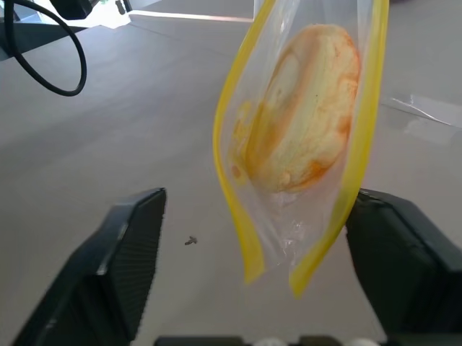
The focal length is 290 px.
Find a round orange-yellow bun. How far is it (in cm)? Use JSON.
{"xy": [302, 122], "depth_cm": 11.7}
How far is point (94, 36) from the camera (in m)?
0.559
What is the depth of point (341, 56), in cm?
11.8
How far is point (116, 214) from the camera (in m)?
0.074
